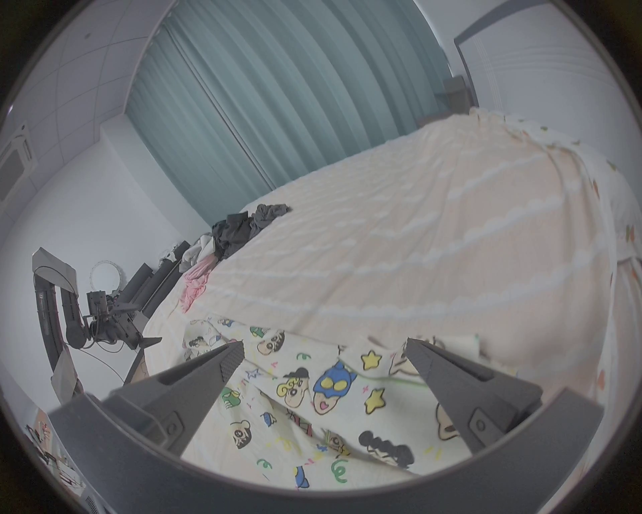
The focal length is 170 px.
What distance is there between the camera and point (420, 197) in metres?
0.28

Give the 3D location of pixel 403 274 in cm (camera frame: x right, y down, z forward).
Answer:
(11.0, 2.3, 21.5)

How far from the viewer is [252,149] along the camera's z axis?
4.578 feet

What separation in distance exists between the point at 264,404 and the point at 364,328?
0.15m

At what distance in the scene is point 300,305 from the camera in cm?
29.3

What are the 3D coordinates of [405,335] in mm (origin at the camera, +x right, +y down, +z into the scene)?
(92, 84, 165)

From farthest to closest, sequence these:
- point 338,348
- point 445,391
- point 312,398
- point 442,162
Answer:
point 442,162
point 338,348
point 312,398
point 445,391

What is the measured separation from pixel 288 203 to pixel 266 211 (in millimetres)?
125

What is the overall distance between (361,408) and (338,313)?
0.13 meters

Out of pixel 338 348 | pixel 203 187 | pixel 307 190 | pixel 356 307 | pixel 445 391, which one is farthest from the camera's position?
pixel 203 187

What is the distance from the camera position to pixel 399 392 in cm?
11.0

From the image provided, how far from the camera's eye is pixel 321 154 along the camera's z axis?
4.224 ft

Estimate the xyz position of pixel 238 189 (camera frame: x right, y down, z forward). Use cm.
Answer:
(-93.3, -77.5, 178.3)

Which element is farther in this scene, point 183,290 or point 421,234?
point 183,290

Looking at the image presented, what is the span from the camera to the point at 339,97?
93.6 cm

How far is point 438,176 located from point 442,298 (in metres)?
0.22

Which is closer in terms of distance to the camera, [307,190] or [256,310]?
[256,310]

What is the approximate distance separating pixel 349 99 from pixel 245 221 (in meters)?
1.09

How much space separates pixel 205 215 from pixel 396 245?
2.87 meters

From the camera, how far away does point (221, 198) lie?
1973 mm

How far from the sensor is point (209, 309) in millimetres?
466

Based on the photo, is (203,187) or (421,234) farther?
(203,187)

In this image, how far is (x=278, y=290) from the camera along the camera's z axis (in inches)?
14.10
